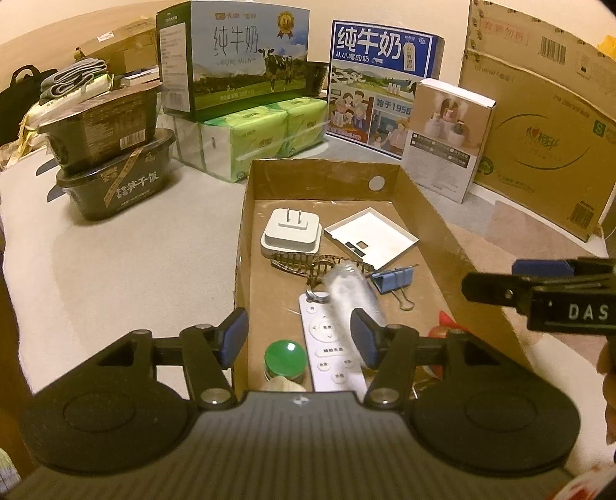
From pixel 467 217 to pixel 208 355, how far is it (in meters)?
0.455

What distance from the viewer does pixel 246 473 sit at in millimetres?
38

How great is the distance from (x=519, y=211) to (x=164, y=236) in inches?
24.36

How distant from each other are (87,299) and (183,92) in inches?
12.81

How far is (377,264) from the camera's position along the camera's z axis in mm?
312

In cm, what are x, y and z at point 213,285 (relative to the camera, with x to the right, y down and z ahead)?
(-8.9, 4.3, 28.1)

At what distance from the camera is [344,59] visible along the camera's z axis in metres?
0.506

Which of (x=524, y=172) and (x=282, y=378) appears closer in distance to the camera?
(x=282, y=378)

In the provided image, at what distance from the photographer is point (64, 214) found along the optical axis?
358mm

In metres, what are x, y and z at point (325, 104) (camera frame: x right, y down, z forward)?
(0.051, -0.285, 0.536)

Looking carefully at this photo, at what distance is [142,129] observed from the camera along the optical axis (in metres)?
0.348

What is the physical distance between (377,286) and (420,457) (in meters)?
0.251

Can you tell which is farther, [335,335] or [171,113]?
[171,113]

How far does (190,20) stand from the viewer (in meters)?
0.288

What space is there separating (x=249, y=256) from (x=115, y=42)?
1.213m

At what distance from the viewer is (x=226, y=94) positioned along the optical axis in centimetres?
40.9

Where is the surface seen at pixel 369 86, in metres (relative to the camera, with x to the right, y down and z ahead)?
(0.140, -0.319, 0.511)

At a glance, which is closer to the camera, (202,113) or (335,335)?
(335,335)

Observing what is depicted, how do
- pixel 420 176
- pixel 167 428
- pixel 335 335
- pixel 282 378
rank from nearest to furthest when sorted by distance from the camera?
pixel 167 428
pixel 282 378
pixel 335 335
pixel 420 176

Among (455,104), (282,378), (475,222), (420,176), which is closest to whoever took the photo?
(282,378)

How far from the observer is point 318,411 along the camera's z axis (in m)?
0.055

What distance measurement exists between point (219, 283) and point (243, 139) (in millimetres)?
228

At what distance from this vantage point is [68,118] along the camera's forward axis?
0.798 ft
